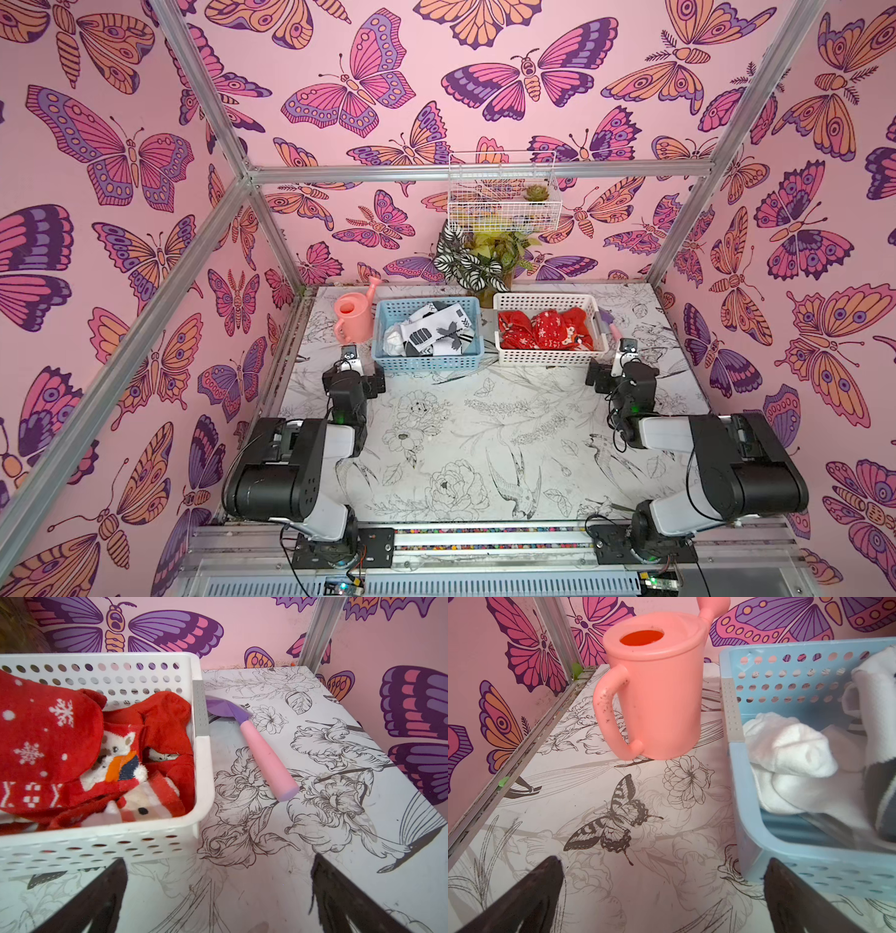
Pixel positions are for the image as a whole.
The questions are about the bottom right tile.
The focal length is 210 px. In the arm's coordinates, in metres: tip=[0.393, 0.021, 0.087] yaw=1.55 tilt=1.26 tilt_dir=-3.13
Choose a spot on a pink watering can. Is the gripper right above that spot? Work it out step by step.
Pink watering can: pixel (655, 694)
Spot straight below the gripper: (672, 907)
Error right in the image ≈ -0.006 m
Error up in the image ≈ 0.129 m
Image right, in the arm's axes = (cos(yaw), sin(yaw)) = (cos(1.55), sin(1.55)) = (0.021, 1.000)
Image up, in the arm's axes = (-sin(yaw), cos(yaw)) = (-1.000, 0.021)
Move = error right · image right + error up · image up = -0.006 · (0.021, 1.000) + 0.129 · (-1.000, 0.021) = (-0.129, -0.003) m
New position = tip + move = (0.393, 0.021) + (-0.129, -0.003) = (0.264, 0.018) m
Distance to move = √((-0.129)² + (-0.003)²) = 0.129 m
Lined up (within 0.02 m)? 0.129 ≥ 0.02, so no
